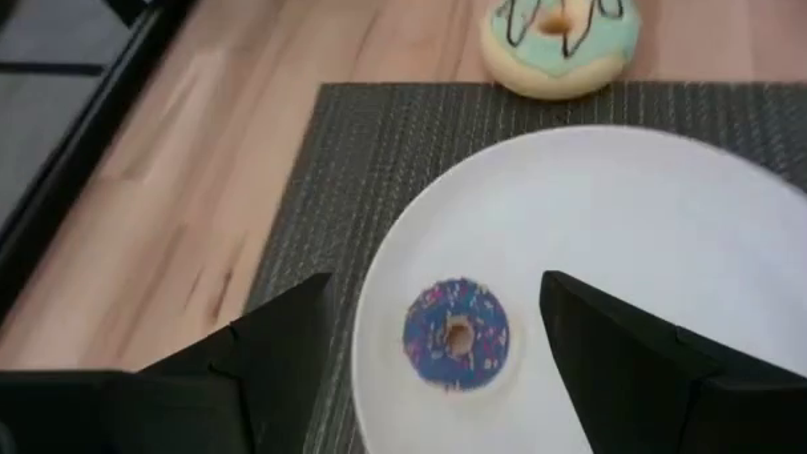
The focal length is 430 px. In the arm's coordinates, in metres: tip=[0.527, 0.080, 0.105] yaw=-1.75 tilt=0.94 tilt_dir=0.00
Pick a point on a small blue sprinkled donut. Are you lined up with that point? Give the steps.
Small blue sprinkled donut: at (455, 334)
Where the gripper would land if lowered vertically: (470, 364)
Error right in the picture ≈ -0.005 m
Error up in the picture ≈ 0.012 m
Picture right, in the arm's axes = (cos(yaw), sin(yaw)) = (cos(-1.75), sin(-1.75)) = (-0.178, -0.984)
Picture up, in the arm's axes = (-sin(yaw), cos(yaw)) = (0.984, -0.178)
Move = error right * picture right + error up * picture up = -0.005 * (-0.178, -0.984) + 0.012 * (0.984, -0.178) = (0.013, 0.003) m
Goal = tip + move = (0.527, 0.080) + (0.013, 0.003) = (0.540, 0.083) m
Length of the move = sqrt(0.013^2 + 0.003^2) = 0.013 m
Lined up (within 0.02 m)? 0.013 < 0.02, so yes
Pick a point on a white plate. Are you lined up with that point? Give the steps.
White plate: at (718, 241)
Where the gripper would land if lowered vertically: (470, 364)
Error right in the picture ≈ 0.109 m
Error up in the picture ≈ 0.048 m
Picture right, in the arm's axes = (cos(yaw), sin(yaw)) = (cos(-1.75), sin(-1.75)) = (-0.178, -0.984)
Picture up, in the arm's axes = (-sin(yaw), cos(yaw)) = (0.984, -0.178)
Move = error right * picture right + error up * picture up = 0.109 * (-0.178, -0.984) + 0.048 * (0.984, -0.178) = (0.028, -0.116) m
Goal = tip + move = (0.527, 0.080) + (0.028, -0.116) = (0.555, -0.036) m
Length of the move = sqrt(0.028^2 + (-0.116)^2) = 0.119 m
Lined up (within 0.02 m)? 0.119 >= 0.02, so no
